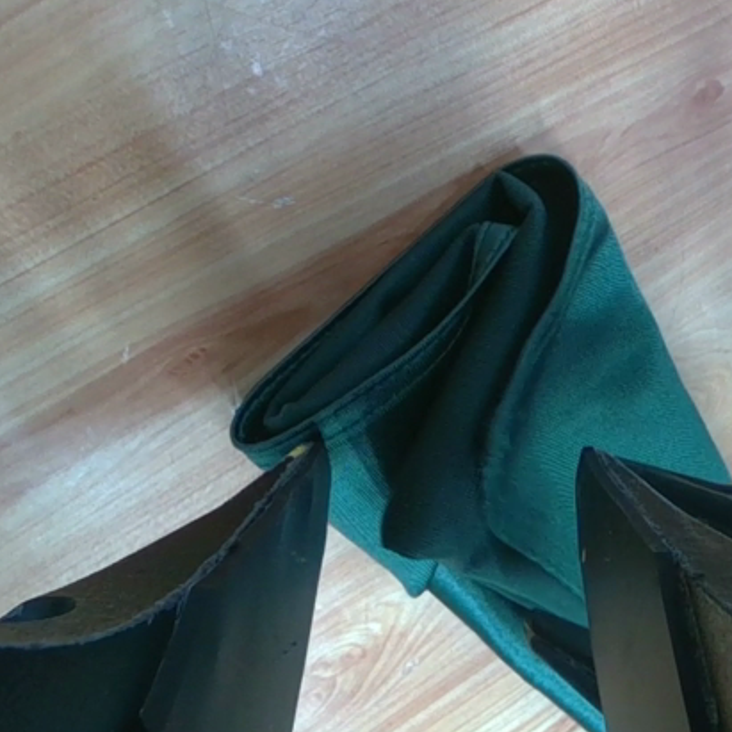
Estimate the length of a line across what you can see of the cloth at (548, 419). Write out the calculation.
Actual size: about 9.7 cm
Edges: (406, 589), (645, 304)
Size in pixels = sqrt((645 - 406)^2 + (589 - 304)^2) = 372 px
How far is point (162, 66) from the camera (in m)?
0.129
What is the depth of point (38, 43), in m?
0.119
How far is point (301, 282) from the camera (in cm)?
15.7
